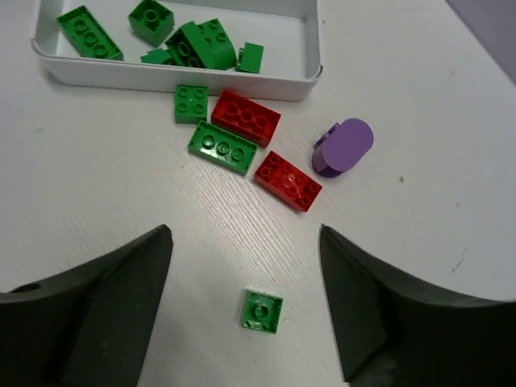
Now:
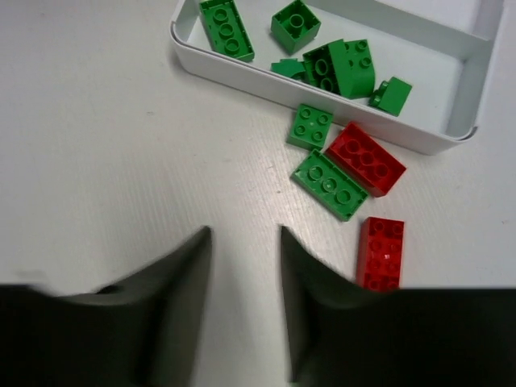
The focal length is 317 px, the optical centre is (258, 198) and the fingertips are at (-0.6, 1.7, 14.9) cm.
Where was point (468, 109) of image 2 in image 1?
[314, 54]
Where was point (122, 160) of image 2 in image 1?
[23, 179]
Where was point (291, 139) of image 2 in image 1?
[177, 117]
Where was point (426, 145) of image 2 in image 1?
[293, 92]
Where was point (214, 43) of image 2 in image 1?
[81, 51]
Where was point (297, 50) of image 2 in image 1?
[162, 41]
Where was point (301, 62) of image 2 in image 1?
[166, 50]
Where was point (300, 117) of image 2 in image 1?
[179, 96]
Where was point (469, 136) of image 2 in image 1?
[319, 73]
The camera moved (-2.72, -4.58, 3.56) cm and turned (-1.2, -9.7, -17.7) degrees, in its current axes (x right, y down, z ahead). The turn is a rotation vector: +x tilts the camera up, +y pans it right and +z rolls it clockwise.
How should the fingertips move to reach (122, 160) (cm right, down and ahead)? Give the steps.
Same point in image 1: (23, 179)
Lens distortion: small
Without the rotation = (23, 179) rotated by (1.2, 9.7, 17.7) degrees = (112, 118)
Disparity in y = 118 − 160 = -42 px
Pixels from centre = 118 − 198 = -80 px
Depth = (focal length × move down − pixels from centre × move ahead) ÷ disparity = (317 × (-4.58) − (-80) × 3.56) ÷ (-42) = (-1451.86 − (-284.8)) ÷ (-42) = -1167.06 ÷ (-42) = 27.8 cm
Right of the camera = (x − centre x) × depth ÷ focal length = (122 − 258) × 27.8 ÷ 317 = -11.9 cm
Down from the camera = (y − centre y) × depth ÷ focal length = (160 − 198) × 27.8 ÷ 317 = -3.3 cm
Offset = (right, down, depth) − fingertips = (-11.9, -3.3, 27.8) − (-0.6, 1.7, 14.9) = (-11.3, -5.0, 12.9) cm
Would closing now pinch that exact spot? no
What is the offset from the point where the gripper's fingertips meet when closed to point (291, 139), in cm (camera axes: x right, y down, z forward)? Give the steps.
Same point in image 1: (177, 117)
Lens distortion: small
Without the rotation = (177, 117) rotated by (1.2, 9.7, 17.7) degrees = (260, 99)
Disparity in y = 99 − 139 = -40 px
Pixels from centre = 99 − 198 = -99 px
Depth = (focal length × move down − pixels from centre × move ahead) ÷ disparity = (317 × (-4.58) − (-99) × 3.56) ÷ (-40) = (-1451.86 − (-352.44)) ÷ (-40) = -1099.42 ÷ (-40) = 27.5 cm
Right of the camera = (x − centre x) × depth ÷ focal length = (291 − 258) × 27.5 ÷ 317 = 2.9 cm
Down from the camera = (y − centre y) × depth ÷ focal length = (139 − 198) × 27.5 ÷ 317 = -5.1 cm
Offset = (right, down, depth) − fingertips = (2.9, -5.1, 27.5) − (-0.6, 1.7, 14.9) = (3.5, -6.8, 12.6) cm
Would closing now pinch that exact spot? no
